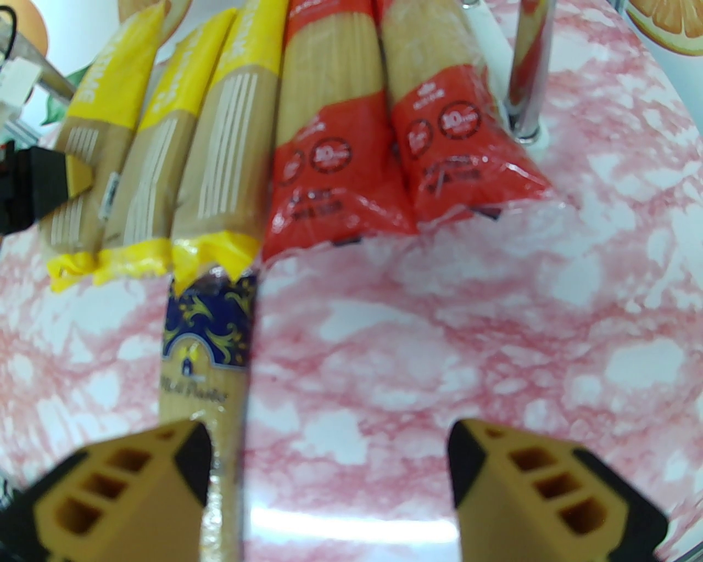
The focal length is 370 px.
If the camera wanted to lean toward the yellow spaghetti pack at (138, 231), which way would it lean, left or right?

left

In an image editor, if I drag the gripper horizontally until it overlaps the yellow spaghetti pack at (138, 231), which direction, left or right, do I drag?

left

